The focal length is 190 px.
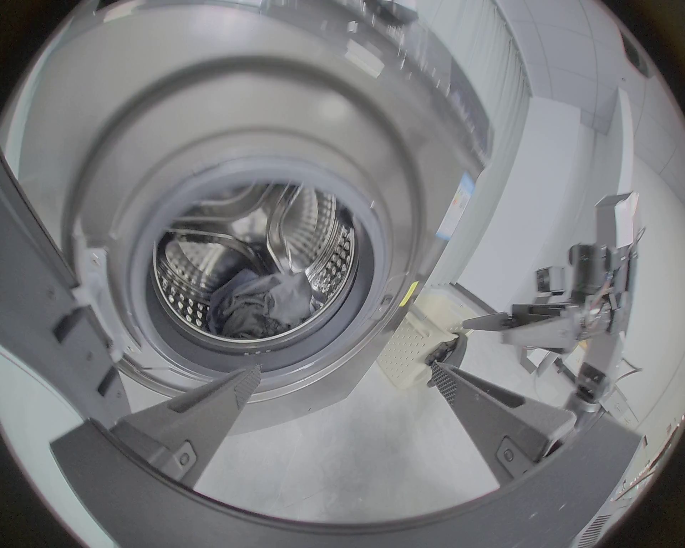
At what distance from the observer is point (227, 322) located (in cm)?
34.4

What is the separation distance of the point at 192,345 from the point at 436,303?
97.2 cm

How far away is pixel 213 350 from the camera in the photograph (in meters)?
0.26

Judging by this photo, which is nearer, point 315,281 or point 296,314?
point 296,314

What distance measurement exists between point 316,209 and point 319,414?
62.6 cm

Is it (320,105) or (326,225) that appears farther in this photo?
(326,225)

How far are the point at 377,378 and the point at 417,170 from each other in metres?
0.76

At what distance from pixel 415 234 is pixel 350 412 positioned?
0.60m

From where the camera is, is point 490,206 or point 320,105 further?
point 490,206

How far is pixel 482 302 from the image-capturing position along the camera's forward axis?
1936 mm

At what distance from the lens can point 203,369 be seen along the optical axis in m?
0.20

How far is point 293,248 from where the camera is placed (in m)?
0.51

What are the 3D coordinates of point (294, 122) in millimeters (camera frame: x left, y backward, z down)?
(36, -116, -116)

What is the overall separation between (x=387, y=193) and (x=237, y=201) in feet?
1.06

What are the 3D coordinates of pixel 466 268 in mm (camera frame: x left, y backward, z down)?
(-1589, -2096, -65)

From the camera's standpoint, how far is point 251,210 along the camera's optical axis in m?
0.38

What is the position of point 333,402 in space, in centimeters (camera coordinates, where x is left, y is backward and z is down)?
(2.6, -52.6, 41.8)

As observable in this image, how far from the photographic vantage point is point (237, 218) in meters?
0.37

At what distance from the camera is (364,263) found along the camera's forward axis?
26.4cm

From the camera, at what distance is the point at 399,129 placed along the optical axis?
14.5 cm

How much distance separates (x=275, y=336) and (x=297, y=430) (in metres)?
0.34

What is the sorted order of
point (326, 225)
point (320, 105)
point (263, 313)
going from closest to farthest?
point (320, 105) → point (263, 313) → point (326, 225)

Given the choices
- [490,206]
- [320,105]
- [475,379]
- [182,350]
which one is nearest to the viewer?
[475,379]
